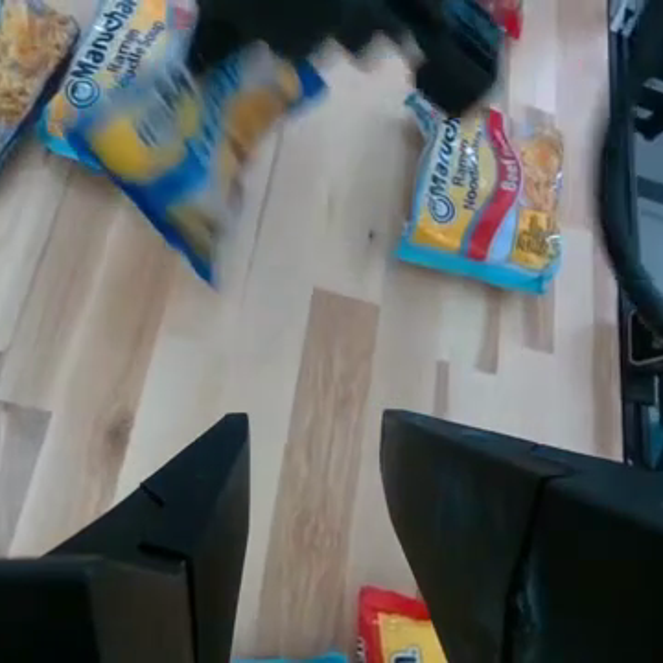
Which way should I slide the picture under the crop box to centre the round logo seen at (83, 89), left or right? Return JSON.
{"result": "right"}
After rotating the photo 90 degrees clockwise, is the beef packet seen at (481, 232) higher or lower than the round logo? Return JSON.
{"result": "lower"}
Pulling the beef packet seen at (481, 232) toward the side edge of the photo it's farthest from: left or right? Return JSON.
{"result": "left"}
